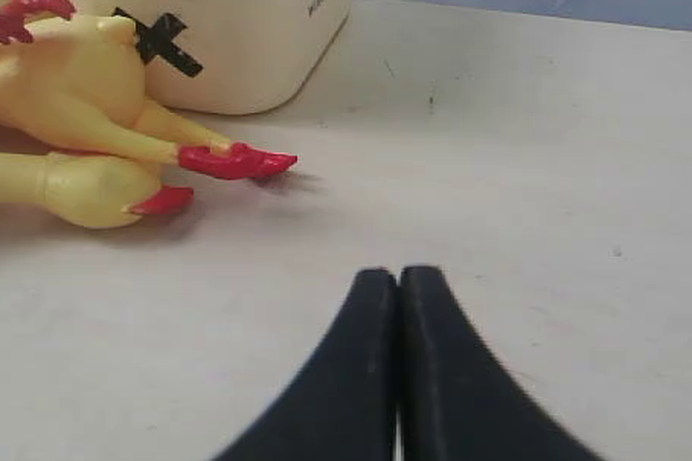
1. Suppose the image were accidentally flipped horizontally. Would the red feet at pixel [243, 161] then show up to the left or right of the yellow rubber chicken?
Left.
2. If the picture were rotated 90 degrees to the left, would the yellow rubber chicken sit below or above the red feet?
Below.
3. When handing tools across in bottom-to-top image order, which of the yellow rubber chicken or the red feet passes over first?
The red feet.
